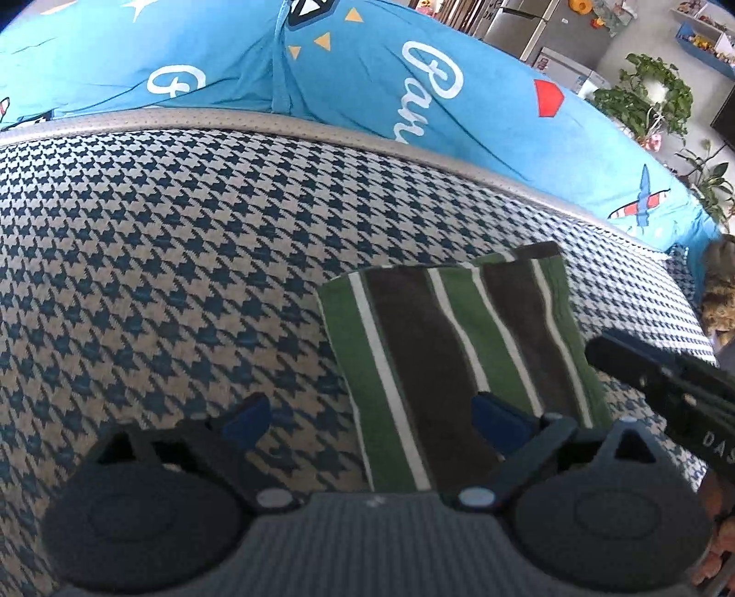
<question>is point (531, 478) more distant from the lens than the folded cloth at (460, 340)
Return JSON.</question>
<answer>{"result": false}</answer>
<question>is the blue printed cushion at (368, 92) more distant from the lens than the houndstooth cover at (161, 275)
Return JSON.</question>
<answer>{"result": true}</answer>
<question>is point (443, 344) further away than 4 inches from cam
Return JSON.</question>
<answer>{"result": true}</answer>
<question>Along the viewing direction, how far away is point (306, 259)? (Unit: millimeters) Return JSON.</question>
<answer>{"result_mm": 233}</answer>
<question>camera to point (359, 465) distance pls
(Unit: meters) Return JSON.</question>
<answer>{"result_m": 0.169}</answer>
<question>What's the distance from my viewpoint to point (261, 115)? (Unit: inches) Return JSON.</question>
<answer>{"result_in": 12.2}</answer>
